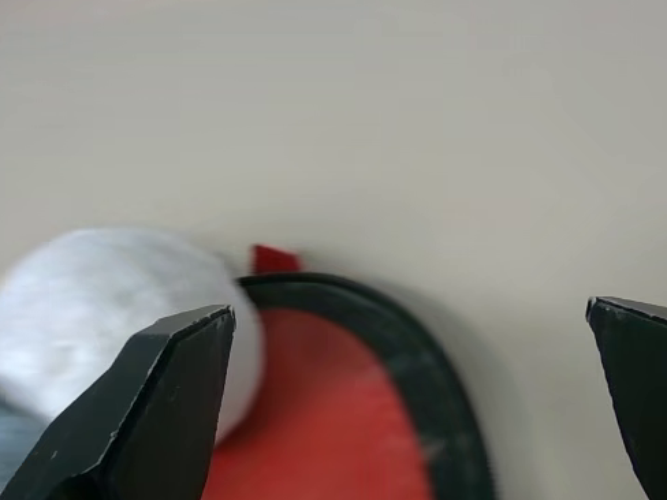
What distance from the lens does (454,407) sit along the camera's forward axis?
0.162 metres

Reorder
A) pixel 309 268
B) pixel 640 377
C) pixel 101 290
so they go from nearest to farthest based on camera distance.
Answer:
1. pixel 640 377
2. pixel 101 290
3. pixel 309 268

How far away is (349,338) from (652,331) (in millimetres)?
116

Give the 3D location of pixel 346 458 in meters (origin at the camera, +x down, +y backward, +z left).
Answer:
(0.065, -0.167, -0.004)

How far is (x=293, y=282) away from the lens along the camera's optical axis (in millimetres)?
202

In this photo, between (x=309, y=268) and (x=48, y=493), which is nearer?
(x=48, y=493)

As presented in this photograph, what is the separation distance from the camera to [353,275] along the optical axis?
0.210 metres

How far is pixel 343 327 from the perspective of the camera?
19.0 cm

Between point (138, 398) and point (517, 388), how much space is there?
0.415ft

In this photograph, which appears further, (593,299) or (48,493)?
(593,299)

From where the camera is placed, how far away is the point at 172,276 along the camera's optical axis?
156 mm

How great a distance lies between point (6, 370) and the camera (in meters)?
0.153

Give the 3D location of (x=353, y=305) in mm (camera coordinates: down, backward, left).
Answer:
(20, -191, -7)

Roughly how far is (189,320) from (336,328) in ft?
0.348

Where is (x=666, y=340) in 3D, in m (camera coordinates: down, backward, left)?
(0.013, -0.077, -0.049)

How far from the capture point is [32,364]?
0.490 feet

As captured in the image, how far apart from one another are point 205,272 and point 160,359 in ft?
0.280

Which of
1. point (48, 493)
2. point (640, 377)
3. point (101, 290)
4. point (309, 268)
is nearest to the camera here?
point (48, 493)

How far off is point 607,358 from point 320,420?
0.342ft

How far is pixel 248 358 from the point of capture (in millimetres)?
166

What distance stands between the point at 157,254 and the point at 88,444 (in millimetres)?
106

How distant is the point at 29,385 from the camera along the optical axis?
0.488 feet

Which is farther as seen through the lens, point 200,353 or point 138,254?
point 138,254
